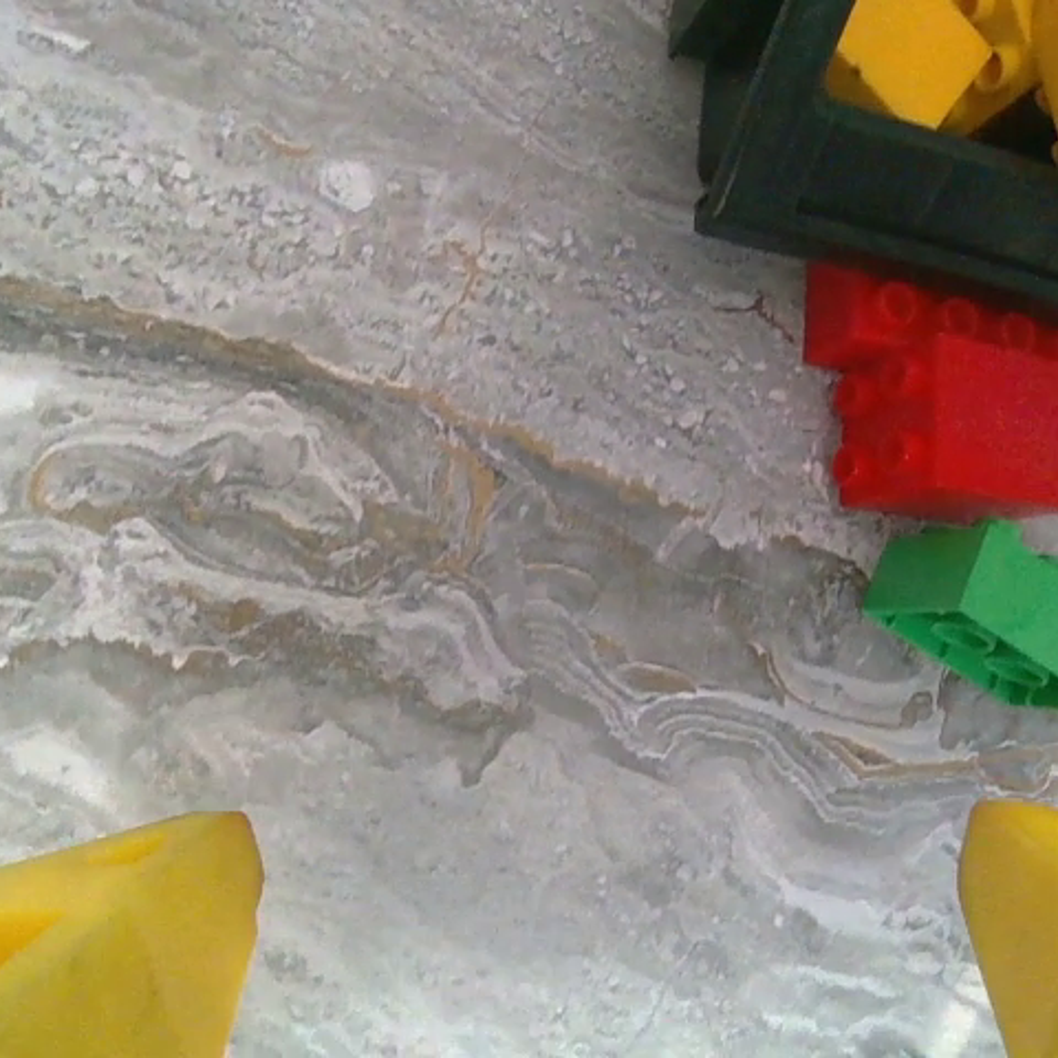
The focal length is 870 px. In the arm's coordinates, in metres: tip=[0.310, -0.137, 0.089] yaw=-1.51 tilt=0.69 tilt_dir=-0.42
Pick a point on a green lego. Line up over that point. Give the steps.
Green lego: pixel (995, 607)
Where the gripper would land: (463, 775)
Gap right in the picture ≈ 0.098 m
Gap up in the picture ≈ 0.031 m
Picture right, in the arm's axes = (cos(yaw), sin(yaw)) = (cos(-1.51), sin(-1.51)) = (0.061, -0.998)
Picture up, in the arm's axes = (-sin(yaw), cos(yaw)) = (0.998, 0.061)
Move = gap right · picture right + gap up · picture up = 0.098 · (0.061, -0.998) + 0.031 · (0.998, 0.061) = (0.037, -0.096) m
Target = tip + move = (0.310, -0.137) + (0.037, -0.096) = (0.347, -0.233) m
Distance to move = √(0.037² + (-0.096)²) = 0.103 m
Lined up before moving (within 0.02 m)? 0.103 ≥ 0.02, so no
